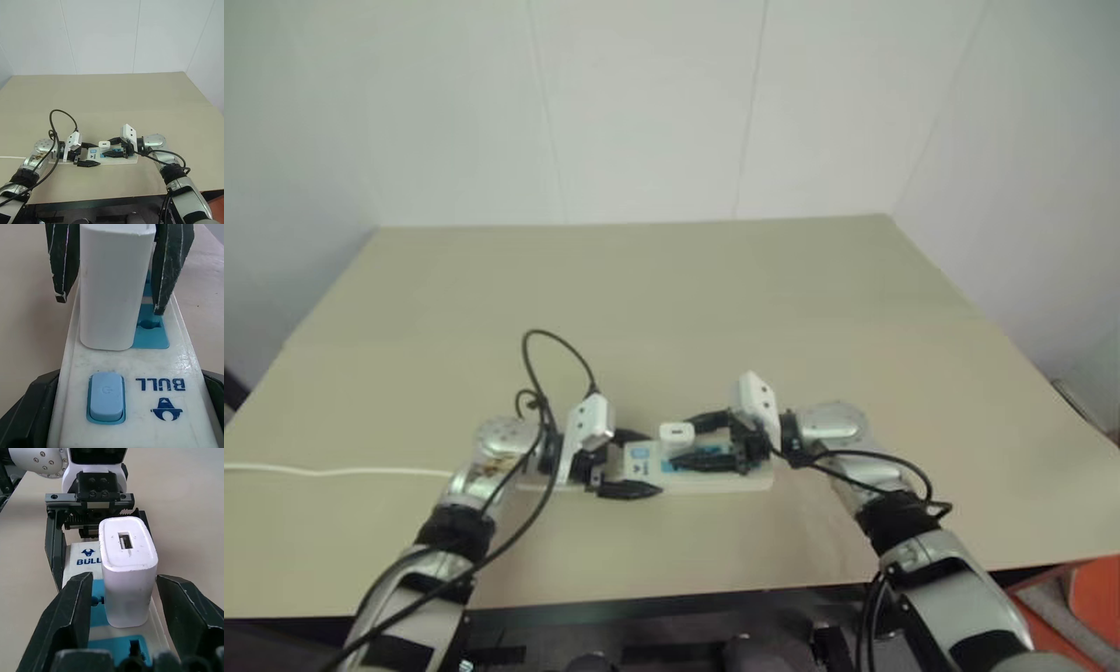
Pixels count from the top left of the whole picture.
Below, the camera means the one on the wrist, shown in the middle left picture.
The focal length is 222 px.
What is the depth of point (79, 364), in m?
0.091
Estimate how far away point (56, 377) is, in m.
0.089
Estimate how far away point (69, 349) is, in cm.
9.7
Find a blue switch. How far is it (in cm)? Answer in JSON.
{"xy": [105, 396], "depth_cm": 7.5}
